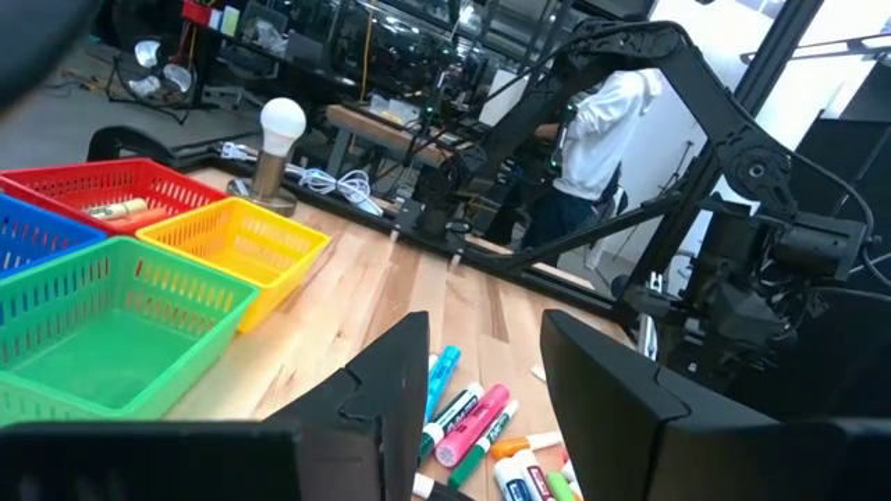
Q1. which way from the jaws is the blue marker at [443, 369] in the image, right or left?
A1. left

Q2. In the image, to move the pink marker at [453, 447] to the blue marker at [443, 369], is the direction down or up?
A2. up

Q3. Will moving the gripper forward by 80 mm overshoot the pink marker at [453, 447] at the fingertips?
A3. no

